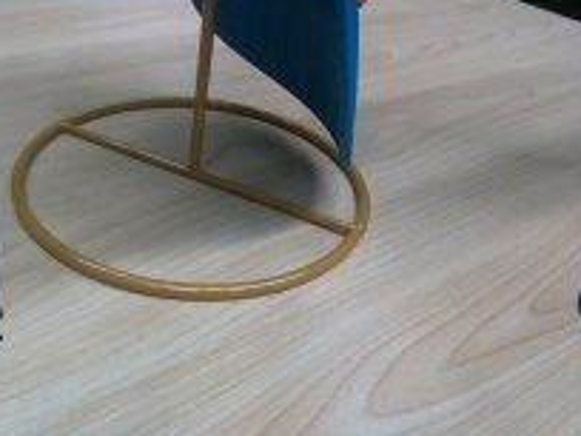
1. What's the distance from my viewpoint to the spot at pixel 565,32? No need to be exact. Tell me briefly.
It's 58 centimeters away.
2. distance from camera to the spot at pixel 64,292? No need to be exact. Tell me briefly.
About 21 centimeters from the camera.
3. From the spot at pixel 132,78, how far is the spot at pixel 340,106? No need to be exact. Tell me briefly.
Around 17 centimeters, point to point.
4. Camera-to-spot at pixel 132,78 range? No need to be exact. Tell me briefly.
That's 36 centimeters.
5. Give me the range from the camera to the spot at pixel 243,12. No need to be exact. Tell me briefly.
26 centimeters from the camera.
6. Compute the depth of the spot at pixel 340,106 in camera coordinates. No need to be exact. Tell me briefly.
That's 24 centimeters.
